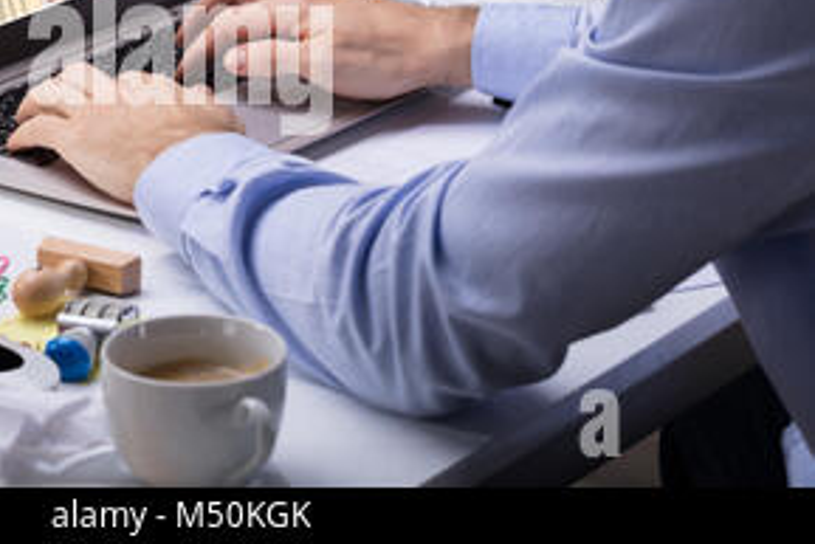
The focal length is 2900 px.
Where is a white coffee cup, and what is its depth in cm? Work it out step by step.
Position in the image: (195, 407)
Edge pixels: (105, 398), (283, 398)
Size in pixels = 283 - 105 = 178 px
True size: about 9.1 cm
Depth = focal length * true size / size in pixels = 2900 * 9.1 / 178 = 148.3 cm
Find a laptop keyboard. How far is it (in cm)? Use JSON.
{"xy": [7, 102], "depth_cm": 190.5}
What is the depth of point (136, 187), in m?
1.735
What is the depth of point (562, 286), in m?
1.513
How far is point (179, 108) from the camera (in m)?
1.814
